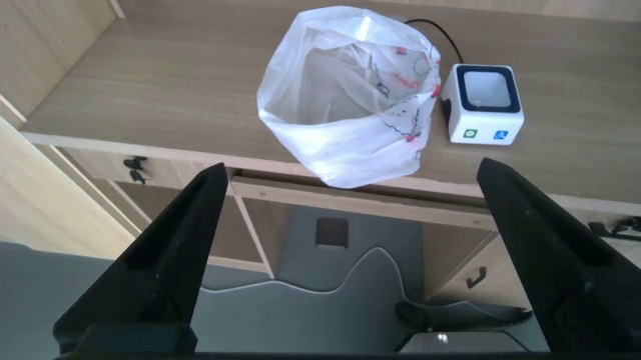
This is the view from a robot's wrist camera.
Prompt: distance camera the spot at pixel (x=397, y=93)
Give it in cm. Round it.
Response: 56

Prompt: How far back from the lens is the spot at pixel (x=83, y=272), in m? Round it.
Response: 1.11

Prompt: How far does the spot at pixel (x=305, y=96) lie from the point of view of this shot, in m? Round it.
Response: 0.53

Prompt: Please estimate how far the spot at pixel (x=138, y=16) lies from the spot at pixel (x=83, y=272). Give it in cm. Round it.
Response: 88

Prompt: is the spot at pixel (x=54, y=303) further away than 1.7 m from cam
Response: No.

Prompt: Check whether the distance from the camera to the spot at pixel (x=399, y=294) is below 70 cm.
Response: No.

